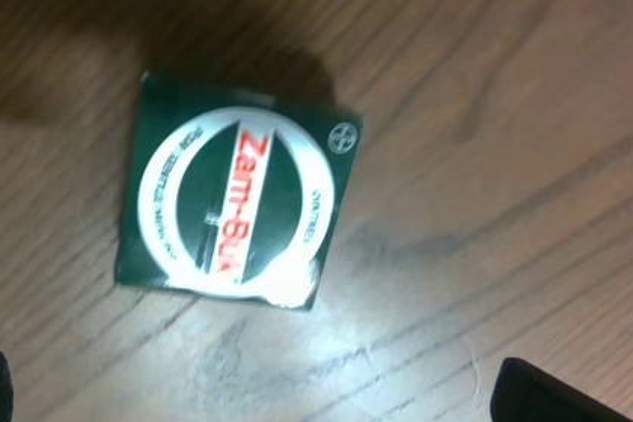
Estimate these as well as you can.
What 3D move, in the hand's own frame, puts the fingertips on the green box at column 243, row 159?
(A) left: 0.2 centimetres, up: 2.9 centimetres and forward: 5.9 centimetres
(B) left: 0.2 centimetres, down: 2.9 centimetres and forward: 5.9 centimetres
(A)
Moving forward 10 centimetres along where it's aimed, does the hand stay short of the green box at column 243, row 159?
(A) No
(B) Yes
(A)
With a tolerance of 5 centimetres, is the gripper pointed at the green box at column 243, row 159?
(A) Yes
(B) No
(A)
